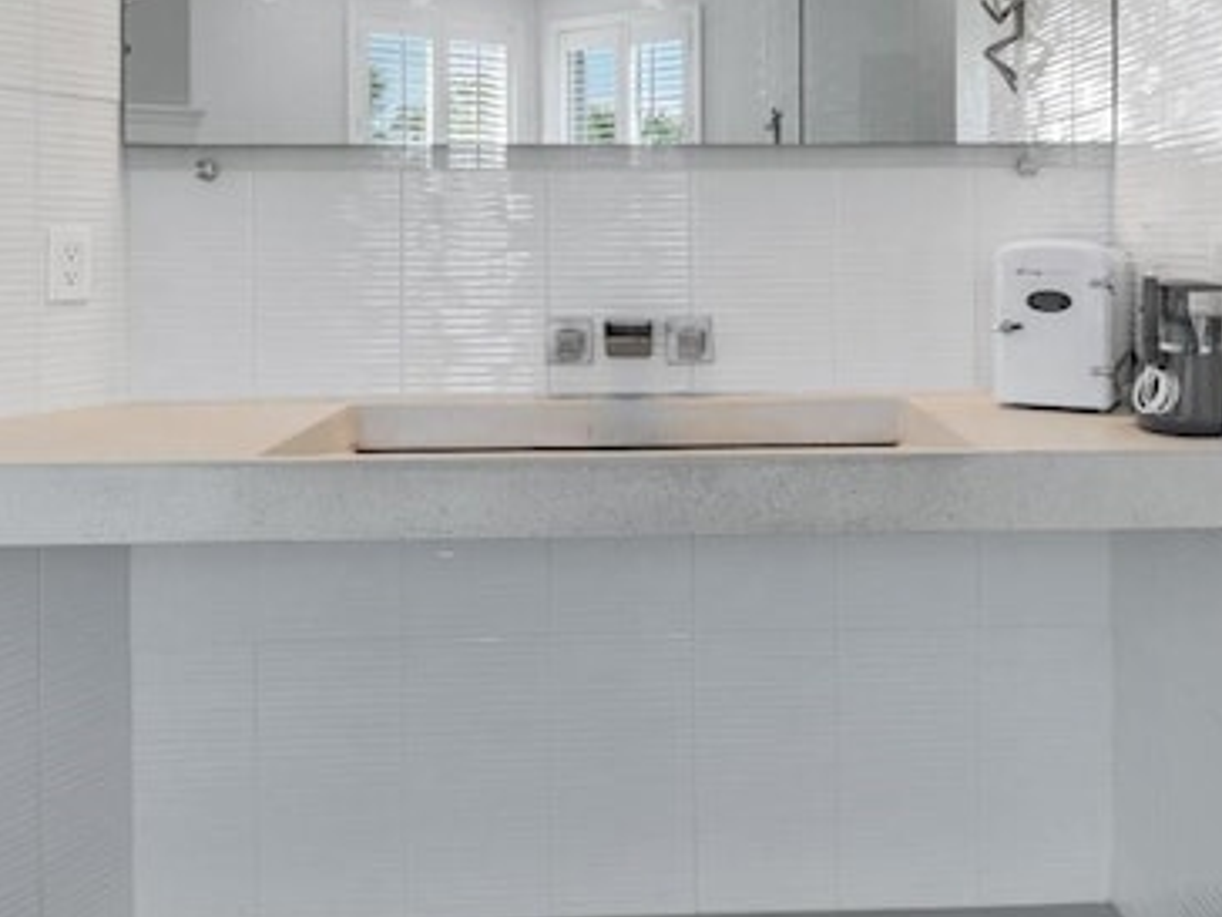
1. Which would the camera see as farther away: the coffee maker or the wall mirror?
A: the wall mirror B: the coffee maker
A
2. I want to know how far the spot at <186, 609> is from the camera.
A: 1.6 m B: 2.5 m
B
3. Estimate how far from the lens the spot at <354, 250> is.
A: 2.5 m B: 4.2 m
A
